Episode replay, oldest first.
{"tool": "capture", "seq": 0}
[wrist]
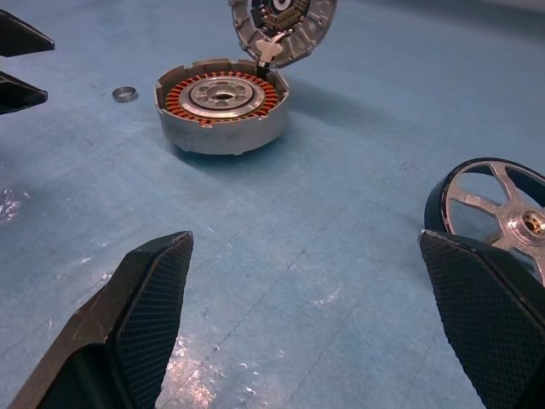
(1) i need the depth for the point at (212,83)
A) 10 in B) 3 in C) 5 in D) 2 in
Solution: A
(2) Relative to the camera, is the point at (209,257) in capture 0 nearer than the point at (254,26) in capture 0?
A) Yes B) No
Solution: A
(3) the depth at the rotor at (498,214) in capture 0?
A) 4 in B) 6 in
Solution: B
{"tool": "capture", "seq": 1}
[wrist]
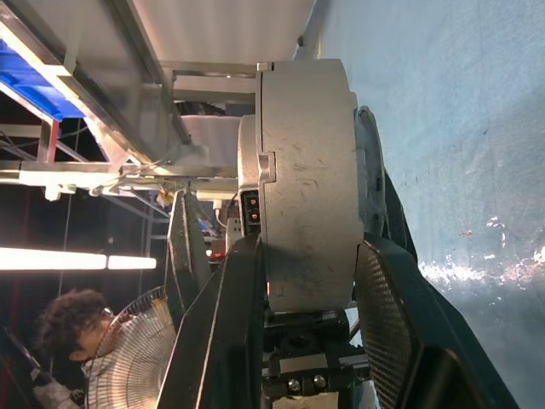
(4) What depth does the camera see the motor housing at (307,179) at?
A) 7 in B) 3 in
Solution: B
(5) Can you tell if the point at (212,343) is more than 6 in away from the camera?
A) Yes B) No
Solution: B
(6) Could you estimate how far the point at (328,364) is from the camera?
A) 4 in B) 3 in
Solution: A
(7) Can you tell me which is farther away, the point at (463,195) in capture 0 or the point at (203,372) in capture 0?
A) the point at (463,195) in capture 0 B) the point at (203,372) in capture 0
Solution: A
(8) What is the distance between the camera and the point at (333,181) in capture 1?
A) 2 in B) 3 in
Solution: B
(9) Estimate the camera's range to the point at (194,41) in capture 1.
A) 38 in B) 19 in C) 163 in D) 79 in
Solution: A
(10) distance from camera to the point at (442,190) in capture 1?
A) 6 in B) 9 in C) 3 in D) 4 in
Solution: B
